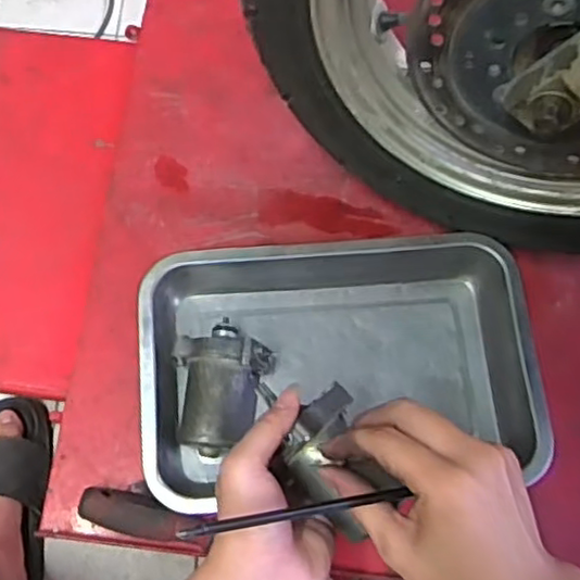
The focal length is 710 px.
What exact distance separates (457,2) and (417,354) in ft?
0.929

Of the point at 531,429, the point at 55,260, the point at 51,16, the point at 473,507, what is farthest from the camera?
the point at 51,16

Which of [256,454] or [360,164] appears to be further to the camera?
[360,164]

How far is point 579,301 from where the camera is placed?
61.8 cm

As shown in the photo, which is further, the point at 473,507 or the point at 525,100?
the point at 525,100

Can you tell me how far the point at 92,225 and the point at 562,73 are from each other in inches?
15.88

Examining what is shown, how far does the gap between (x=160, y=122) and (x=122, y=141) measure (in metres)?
0.040

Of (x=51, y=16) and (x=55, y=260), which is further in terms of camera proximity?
(x=51, y=16)

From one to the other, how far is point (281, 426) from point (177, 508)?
5.94 inches

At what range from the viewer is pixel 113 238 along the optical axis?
2.064ft

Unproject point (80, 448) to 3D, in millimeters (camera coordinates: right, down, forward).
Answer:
(-171, 129, 567)

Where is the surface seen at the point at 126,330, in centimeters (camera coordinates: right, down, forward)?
(-14.0, 3.5, 60.1)

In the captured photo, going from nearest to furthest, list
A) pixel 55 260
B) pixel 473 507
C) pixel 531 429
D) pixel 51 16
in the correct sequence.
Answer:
pixel 473 507, pixel 531 429, pixel 55 260, pixel 51 16

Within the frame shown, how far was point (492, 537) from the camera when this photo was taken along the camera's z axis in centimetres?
35.7

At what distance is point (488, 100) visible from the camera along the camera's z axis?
0.474 metres

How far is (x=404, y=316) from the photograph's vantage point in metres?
0.621

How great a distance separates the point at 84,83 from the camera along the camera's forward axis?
2.292 feet

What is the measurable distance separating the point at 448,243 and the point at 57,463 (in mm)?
365

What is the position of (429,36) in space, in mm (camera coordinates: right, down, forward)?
(84, -154, 452)

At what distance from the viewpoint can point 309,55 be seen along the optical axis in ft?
1.706

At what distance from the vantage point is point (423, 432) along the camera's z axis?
38.6cm

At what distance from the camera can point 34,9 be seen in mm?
1079

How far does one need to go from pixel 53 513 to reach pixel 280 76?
0.381 meters
